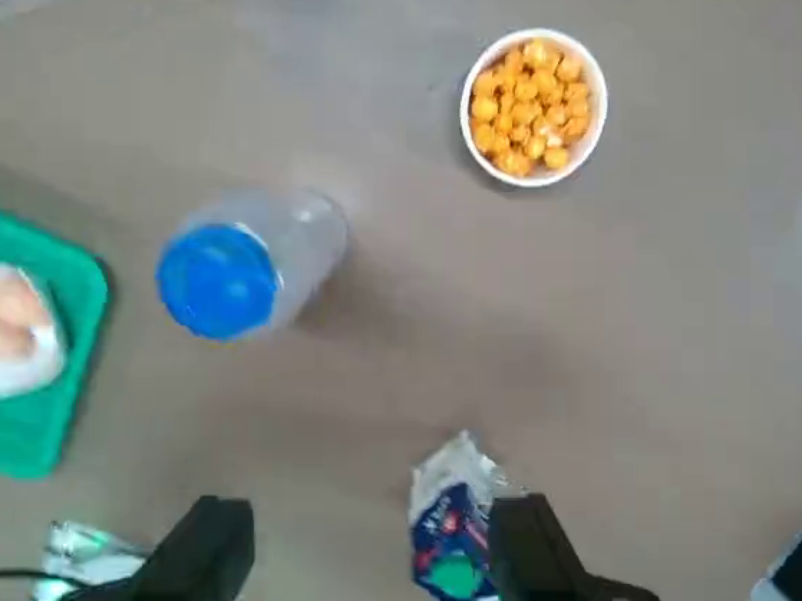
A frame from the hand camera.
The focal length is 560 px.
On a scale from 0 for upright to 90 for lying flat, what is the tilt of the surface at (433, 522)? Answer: 4 deg
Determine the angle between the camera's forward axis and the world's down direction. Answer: 13 deg
